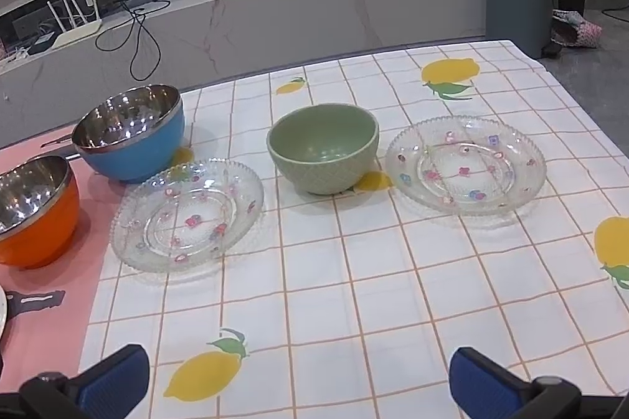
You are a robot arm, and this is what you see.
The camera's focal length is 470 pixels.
With pixel x increasing to the right, is the image centre's x minus the steel bowl at pixel (x=119, y=146)'s x-coordinate negative or positive?
=> positive
Which side of the photo is the steel bowl at pixel (x=119, y=146) not on, right or left?
=> right
